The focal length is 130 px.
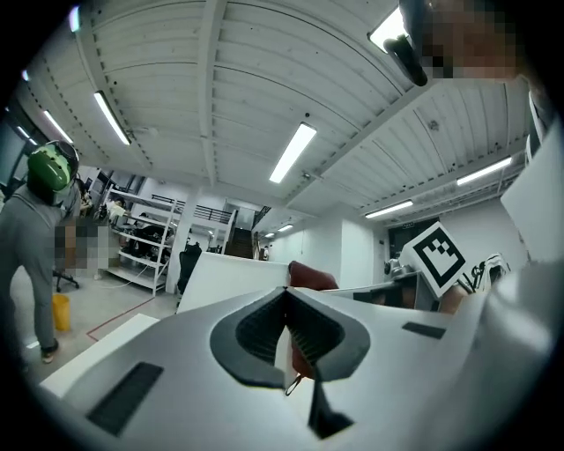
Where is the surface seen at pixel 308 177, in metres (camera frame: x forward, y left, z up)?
(2.207, -0.449, 0.788)

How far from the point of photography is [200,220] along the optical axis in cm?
572.8

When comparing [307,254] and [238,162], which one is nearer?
[238,162]

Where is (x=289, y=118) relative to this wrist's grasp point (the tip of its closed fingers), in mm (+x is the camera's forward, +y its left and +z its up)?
(1413, -80, 1474)

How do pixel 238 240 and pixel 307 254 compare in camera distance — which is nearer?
pixel 307 254

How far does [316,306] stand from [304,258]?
4.547m

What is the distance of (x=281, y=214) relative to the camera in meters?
4.881

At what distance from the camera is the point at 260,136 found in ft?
6.161

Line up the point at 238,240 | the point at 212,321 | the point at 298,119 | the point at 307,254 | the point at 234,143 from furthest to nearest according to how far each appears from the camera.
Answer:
the point at 238,240, the point at 307,254, the point at 234,143, the point at 298,119, the point at 212,321

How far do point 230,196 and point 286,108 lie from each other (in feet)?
8.412

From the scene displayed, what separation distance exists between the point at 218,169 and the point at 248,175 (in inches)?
28.80

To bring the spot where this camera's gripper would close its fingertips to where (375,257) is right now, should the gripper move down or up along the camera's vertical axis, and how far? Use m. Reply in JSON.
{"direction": "down", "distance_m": 1.010}

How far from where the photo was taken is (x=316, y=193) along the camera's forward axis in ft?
10.622

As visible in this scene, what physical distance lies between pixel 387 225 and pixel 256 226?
4.972 metres

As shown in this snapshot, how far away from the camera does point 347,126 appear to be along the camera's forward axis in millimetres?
1471

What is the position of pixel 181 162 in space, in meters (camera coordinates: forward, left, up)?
(2.533, 2.431, 1.440)

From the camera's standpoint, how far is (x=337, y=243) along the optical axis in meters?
3.227

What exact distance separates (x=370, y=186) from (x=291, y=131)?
208.5cm

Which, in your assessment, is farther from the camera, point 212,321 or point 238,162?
point 238,162

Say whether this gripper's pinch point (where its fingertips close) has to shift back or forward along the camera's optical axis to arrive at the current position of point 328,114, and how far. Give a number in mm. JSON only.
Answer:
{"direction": "forward", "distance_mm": 1260}

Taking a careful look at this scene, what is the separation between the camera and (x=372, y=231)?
3637 millimetres

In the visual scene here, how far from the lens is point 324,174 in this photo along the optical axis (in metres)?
2.247

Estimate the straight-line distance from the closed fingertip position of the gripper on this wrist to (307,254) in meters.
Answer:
4.435

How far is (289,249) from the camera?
5.461m

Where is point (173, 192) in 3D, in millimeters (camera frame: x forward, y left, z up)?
(5127, 5203, 1437)

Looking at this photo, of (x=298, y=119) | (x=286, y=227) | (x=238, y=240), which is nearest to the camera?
(x=298, y=119)

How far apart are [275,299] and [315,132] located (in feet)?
5.307
